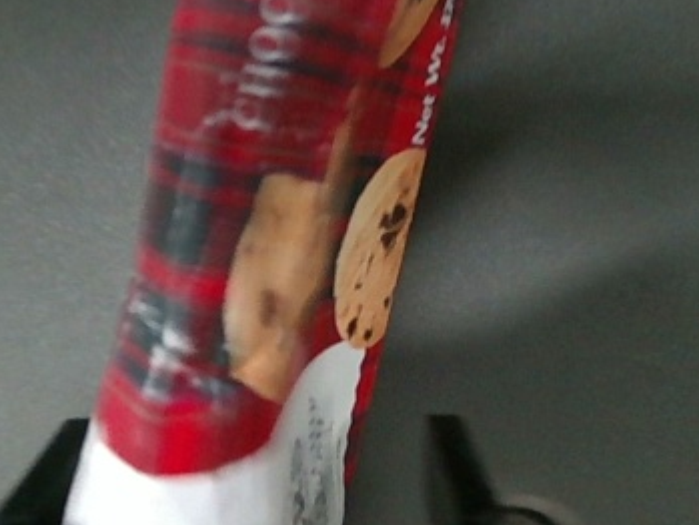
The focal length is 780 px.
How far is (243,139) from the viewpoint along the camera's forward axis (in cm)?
9.0

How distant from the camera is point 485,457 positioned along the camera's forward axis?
0.200 m

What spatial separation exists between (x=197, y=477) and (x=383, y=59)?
2.26 inches

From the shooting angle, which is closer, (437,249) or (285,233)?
(285,233)

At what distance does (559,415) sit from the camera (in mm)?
197

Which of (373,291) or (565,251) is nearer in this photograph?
(373,291)

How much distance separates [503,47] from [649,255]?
0.197 ft

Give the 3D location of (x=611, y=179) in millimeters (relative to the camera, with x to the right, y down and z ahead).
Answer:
(61, -20, 184)

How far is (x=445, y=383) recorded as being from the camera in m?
0.197

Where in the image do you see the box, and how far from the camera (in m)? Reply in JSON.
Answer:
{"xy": [311, 79], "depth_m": 0.089}

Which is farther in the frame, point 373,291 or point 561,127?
point 561,127

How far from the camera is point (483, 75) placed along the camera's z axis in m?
0.180

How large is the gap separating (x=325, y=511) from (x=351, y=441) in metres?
0.022

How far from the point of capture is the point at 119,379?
0.099 meters

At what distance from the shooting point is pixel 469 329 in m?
0.193

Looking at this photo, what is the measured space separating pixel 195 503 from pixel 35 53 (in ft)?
0.426

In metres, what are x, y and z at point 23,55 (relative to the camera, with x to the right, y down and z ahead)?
(-0.080, -0.051, 0.183)

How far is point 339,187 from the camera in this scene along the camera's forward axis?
9.8 centimetres
